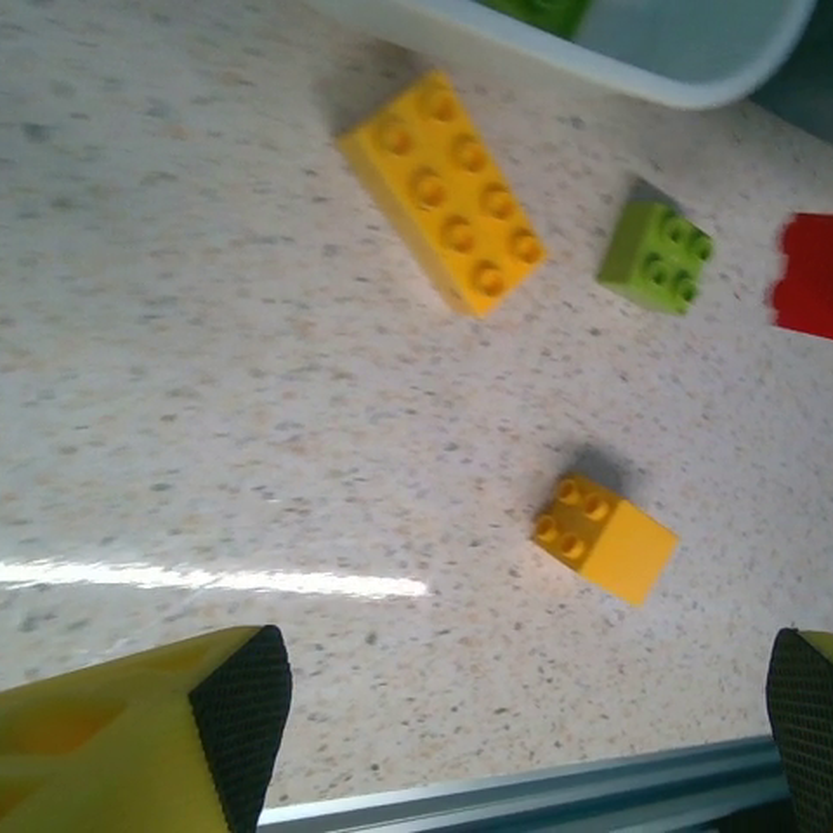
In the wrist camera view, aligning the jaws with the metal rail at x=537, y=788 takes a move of 0cm to the right and 21cm down.
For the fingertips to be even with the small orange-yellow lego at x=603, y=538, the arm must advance 13cm.
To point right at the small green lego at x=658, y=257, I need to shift 4cm to the right and 1cm up.
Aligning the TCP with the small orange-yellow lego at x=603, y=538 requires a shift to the right.
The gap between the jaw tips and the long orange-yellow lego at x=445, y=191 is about 14cm.
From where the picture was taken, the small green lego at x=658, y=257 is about 24cm away.
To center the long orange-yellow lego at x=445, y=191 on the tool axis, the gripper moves 2cm to the left and 4cm up.
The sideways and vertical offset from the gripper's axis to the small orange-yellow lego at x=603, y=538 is 3cm to the right and 8cm down.
